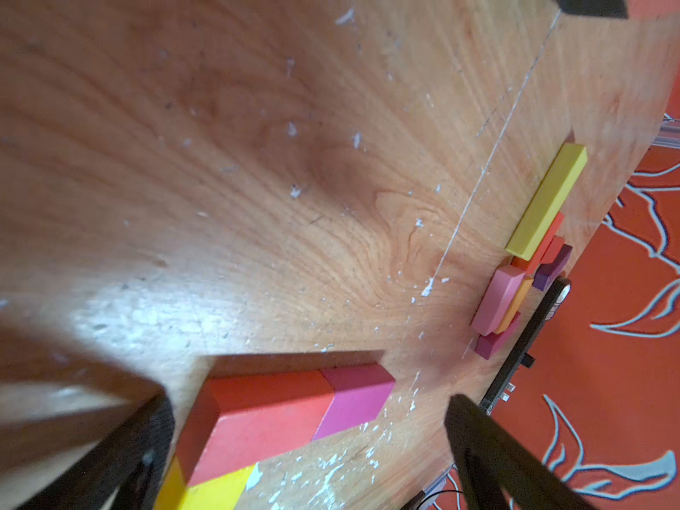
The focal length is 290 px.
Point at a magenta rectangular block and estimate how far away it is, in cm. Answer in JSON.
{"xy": [508, 277], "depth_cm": 24.4}
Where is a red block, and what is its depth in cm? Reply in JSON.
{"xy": [256, 417], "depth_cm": 10.3}
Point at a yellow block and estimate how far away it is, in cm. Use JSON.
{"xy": [570, 160], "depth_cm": 22.1}
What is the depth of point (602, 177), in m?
0.367
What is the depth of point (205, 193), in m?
0.075
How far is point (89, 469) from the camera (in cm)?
6.5
